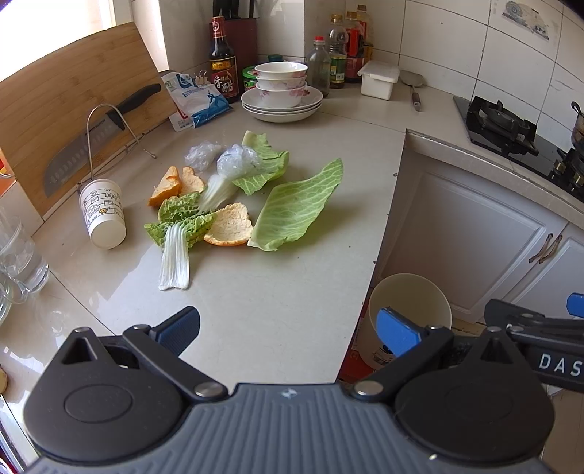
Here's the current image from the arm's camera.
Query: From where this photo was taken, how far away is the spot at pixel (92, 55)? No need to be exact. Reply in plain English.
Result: Around 305 millimetres.
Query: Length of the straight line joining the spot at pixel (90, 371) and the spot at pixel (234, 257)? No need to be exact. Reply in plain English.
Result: Roughly 259 millimetres.
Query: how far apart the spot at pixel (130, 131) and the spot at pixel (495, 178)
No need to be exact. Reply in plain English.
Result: roughly 808 millimetres
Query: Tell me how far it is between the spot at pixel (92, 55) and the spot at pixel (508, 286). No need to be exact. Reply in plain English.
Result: Estimated: 1345 millimetres.
